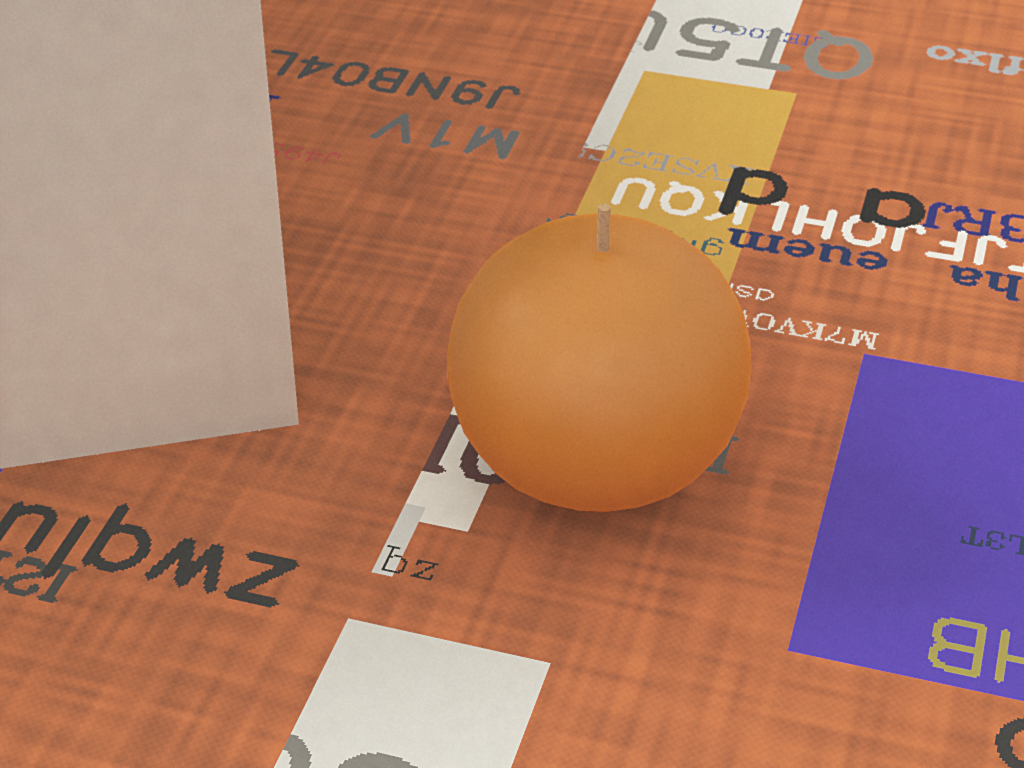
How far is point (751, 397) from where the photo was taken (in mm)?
458

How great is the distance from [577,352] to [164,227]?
0.091 metres

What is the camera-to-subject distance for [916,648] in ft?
1.303

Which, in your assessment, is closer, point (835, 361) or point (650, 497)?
point (650, 497)

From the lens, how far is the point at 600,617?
40.4 cm

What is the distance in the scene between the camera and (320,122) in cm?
55.1

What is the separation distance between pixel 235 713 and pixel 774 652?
0.108m

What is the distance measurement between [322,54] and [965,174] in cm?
18.9

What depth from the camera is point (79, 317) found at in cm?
41.9

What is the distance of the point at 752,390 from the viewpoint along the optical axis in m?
0.460

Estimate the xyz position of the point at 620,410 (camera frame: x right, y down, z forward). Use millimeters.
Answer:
(21, 5, 390)

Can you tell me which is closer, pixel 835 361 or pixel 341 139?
pixel 835 361

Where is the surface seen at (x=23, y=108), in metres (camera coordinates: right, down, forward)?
(-0.095, -0.054, 0.385)

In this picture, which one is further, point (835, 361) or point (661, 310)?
point (835, 361)

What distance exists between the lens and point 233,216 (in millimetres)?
412

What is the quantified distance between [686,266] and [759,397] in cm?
6.5

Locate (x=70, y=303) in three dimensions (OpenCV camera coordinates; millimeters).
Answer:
(-93, -17, 416)

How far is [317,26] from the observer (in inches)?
23.34

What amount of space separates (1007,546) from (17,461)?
21.7 centimetres

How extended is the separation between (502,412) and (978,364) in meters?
0.133

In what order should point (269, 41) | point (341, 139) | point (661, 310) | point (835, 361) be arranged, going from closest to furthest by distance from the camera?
point (661, 310)
point (835, 361)
point (341, 139)
point (269, 41)

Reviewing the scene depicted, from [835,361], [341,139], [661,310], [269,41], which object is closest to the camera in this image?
[661,310]

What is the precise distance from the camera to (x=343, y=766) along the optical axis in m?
0.374
